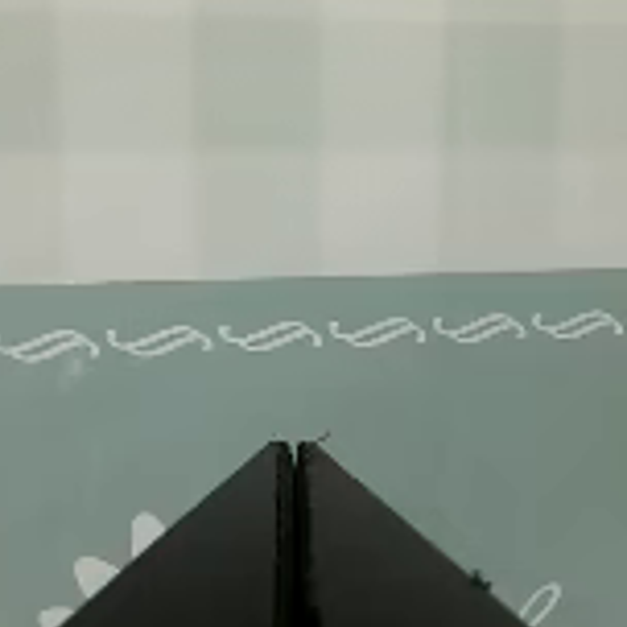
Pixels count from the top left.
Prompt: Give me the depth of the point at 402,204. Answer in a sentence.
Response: Measured from the camera, the point at 402,204 is 12.2 in away.

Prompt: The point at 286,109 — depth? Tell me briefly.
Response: The depth at the point at 286,109 is 11.7 in.

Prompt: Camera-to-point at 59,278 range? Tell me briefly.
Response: The point at 59,278 is at a depth of 11.6 in.

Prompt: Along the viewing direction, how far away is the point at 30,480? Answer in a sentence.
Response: In camera coordinates, the point at 30,480 has a depth of 11.9 in.

